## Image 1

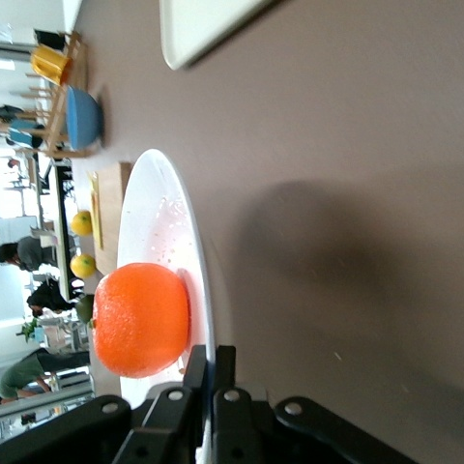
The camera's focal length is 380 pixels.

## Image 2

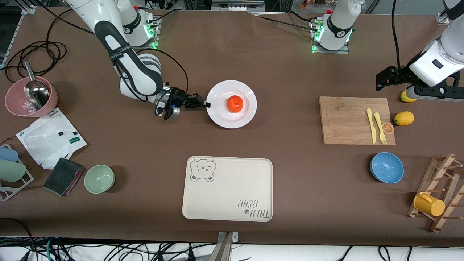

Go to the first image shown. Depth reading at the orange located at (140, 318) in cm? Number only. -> 20.2
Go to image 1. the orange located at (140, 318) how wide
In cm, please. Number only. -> 5.6
